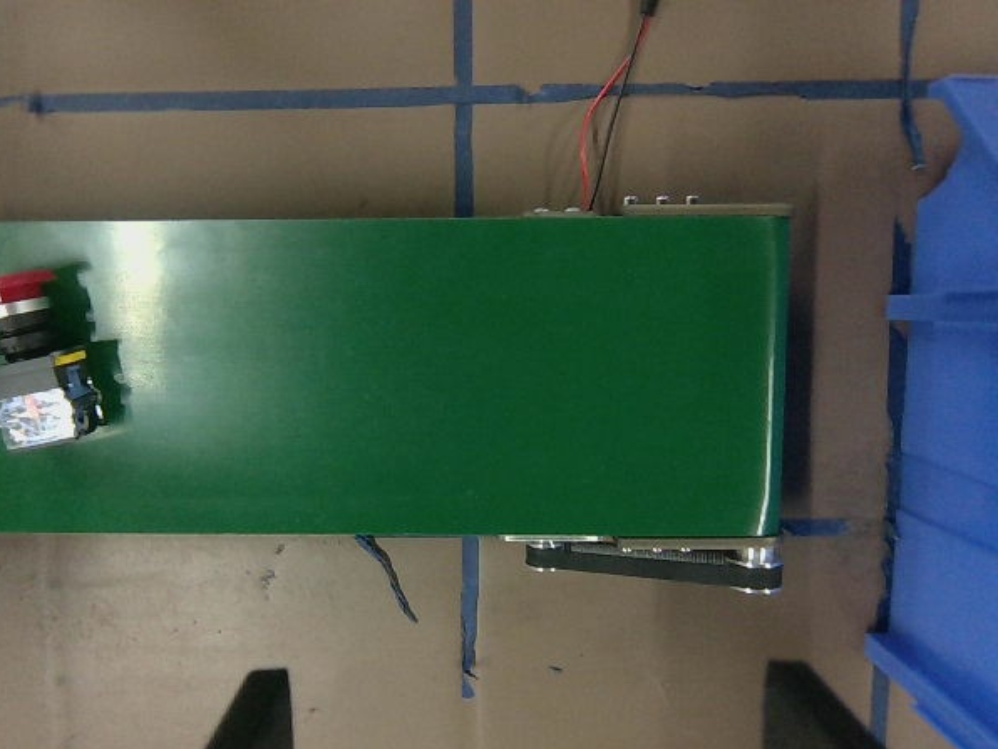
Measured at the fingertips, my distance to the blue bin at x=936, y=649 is 329 millimeters.
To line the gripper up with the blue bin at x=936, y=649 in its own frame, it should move 224 millimeters to the right and 92 millimeters down.
